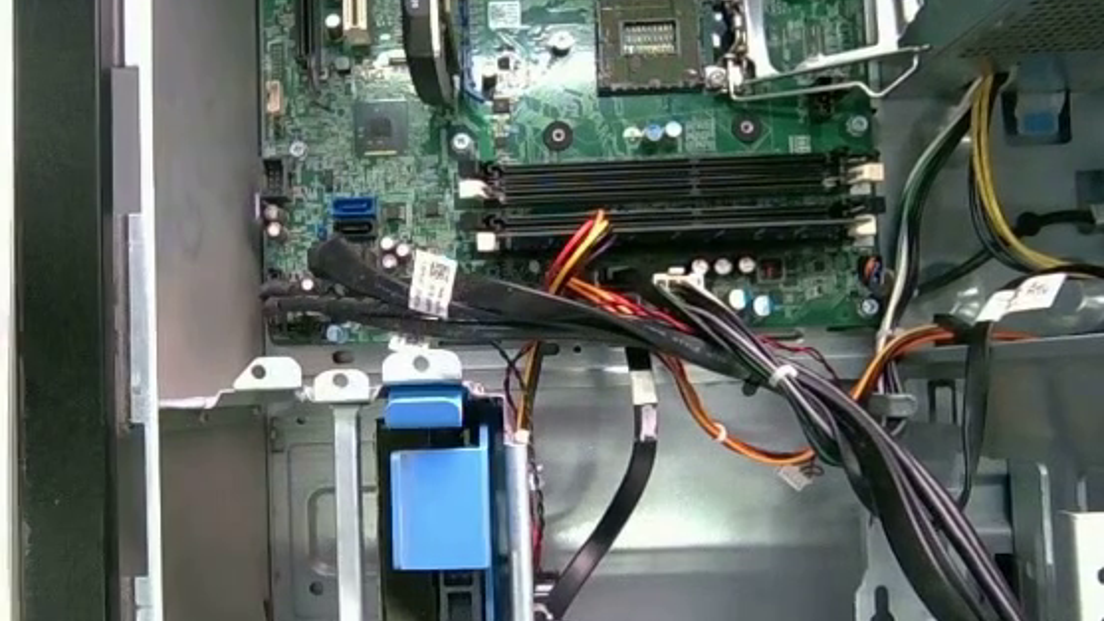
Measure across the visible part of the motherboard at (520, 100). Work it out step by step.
True span ~ 24.2 cm
Opposite edges: (262, 100), (871, 100)
Span in the image = 871 - 262 = 609 px
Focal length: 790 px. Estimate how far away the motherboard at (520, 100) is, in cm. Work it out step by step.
Depth = focal length * true span / span in the image = 790 * 24.2 / 609 = 31.4 cm
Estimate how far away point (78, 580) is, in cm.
15.7
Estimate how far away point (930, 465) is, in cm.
25.4
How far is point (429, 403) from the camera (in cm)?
16.9
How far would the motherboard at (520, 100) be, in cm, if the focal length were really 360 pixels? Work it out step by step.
Depth = focal length * true span / span in the image = 360 * 24.2 / 609 = 14.3 cm
